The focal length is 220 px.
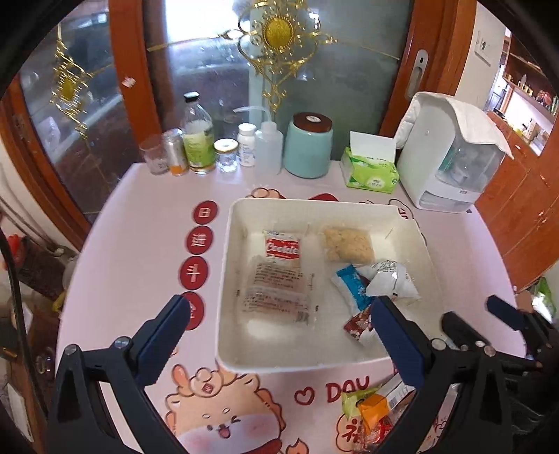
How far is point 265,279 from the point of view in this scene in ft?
0.973

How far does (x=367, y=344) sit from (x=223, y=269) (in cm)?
24.4

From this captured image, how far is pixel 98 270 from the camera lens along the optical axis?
32.3cm

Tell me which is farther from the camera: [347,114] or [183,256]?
[347,114]

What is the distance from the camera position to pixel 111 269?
0.328 metres

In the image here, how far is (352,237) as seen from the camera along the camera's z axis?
36.8 centimetres

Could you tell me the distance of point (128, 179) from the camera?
47.8 centimetres

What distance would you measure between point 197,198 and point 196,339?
0.960 ft

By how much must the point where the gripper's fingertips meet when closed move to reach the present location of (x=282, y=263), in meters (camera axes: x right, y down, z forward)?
(0.008, 0.009, 0.215)

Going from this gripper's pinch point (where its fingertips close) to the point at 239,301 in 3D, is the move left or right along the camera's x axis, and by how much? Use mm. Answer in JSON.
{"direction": "left", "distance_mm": 56}

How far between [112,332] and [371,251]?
0.485 m

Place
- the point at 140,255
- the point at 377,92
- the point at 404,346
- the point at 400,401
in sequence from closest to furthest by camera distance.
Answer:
the point at 404,346 < the point at 400,401 < the point at 140,255 < the point at 377,92

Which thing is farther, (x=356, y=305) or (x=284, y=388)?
(x=356, y=305)

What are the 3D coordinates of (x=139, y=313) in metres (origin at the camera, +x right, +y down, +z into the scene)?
(-0.233, 0.129, 0.291)

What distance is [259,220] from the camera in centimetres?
36.4

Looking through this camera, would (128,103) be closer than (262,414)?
No

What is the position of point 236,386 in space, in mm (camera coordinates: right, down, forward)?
(-59, 212, 245)

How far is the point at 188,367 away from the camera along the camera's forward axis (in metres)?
0.253

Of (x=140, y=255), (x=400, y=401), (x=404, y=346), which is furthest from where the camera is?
(x=140, y=255)

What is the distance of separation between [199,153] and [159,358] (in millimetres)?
460

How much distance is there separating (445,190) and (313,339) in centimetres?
43.8

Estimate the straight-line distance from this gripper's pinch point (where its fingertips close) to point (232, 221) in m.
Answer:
0.197

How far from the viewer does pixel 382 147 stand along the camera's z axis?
0.450 m

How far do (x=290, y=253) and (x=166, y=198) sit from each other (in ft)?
1.020

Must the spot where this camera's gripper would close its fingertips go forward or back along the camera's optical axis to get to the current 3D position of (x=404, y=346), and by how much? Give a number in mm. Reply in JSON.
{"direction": "back", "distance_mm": 61}

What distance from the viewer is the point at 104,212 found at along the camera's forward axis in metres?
0.409

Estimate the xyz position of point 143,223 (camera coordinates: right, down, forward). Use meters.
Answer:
(-0.290, -0.028, 0.397)
